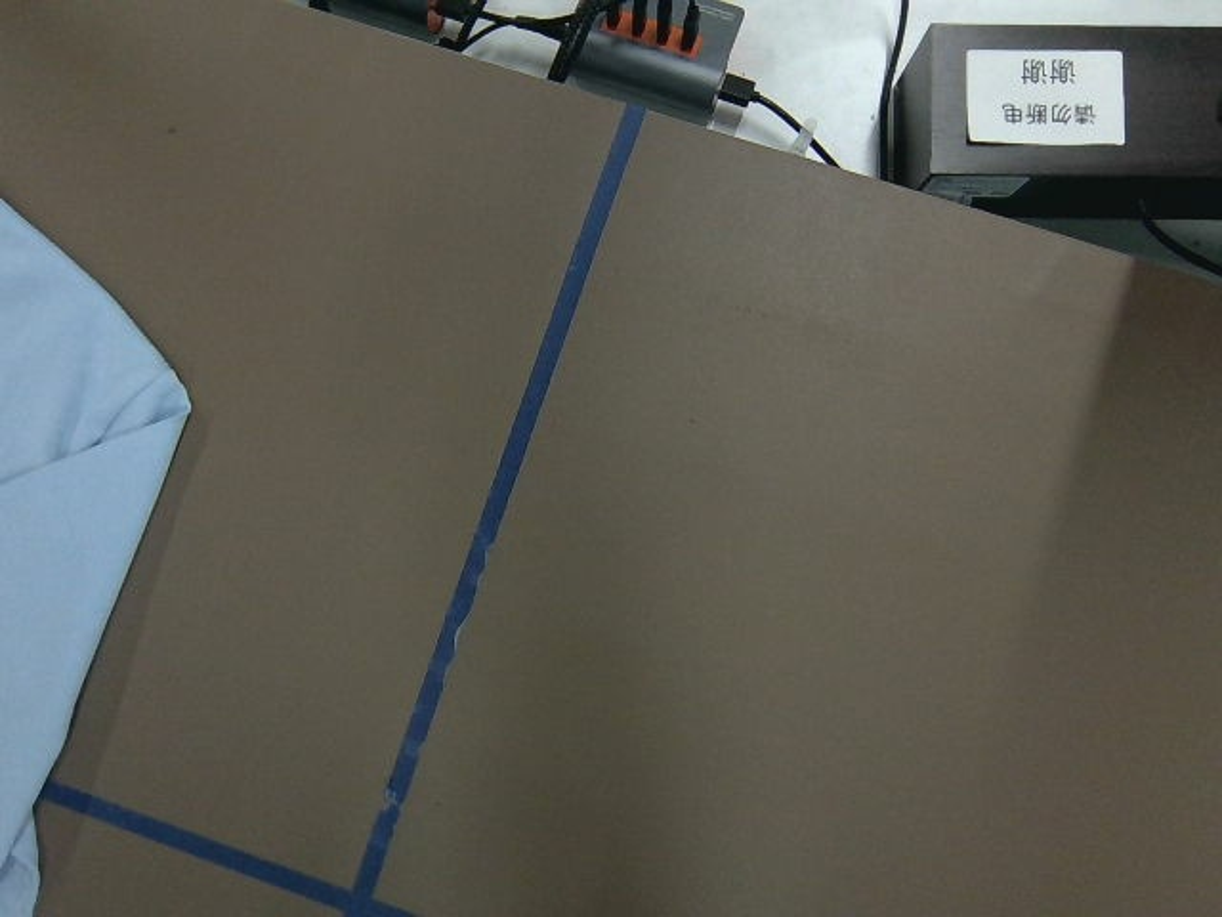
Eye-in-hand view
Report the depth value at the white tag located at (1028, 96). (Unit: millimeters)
454 millimeters.
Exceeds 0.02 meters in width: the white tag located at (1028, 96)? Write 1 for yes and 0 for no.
1
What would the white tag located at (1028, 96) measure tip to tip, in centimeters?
8.0 centimeters.
